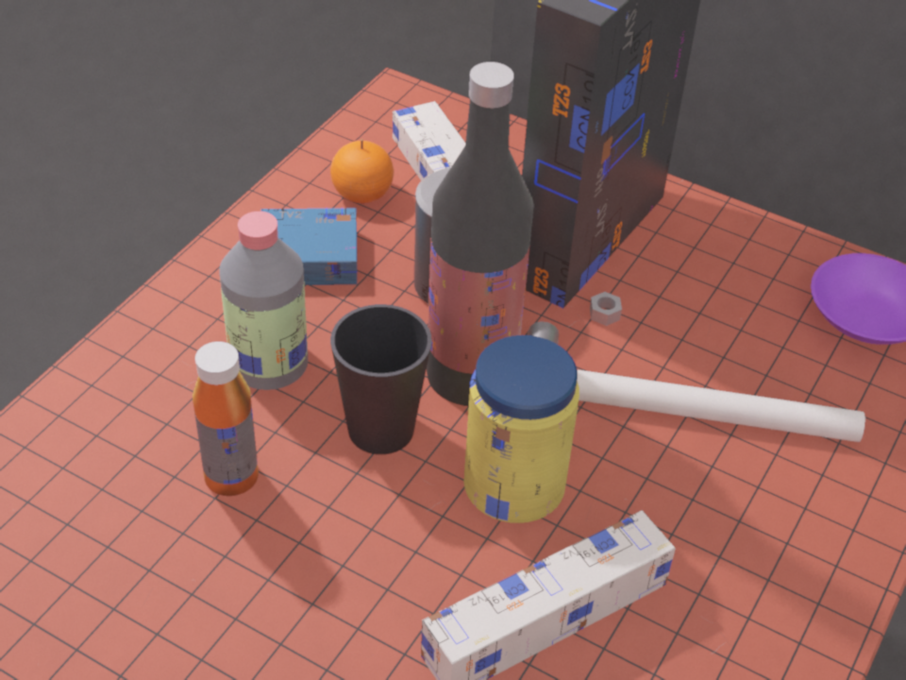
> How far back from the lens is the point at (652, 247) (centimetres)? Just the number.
127.9
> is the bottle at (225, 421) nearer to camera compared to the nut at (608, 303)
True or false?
True.
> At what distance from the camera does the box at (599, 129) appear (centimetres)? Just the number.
110.0
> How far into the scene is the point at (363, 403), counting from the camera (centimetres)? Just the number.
104.1
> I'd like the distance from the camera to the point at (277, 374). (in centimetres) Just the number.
112.5
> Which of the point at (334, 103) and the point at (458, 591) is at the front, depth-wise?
point at (458, 591)
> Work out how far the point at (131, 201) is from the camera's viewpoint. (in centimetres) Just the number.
233.3
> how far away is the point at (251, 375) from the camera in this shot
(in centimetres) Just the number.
112.6
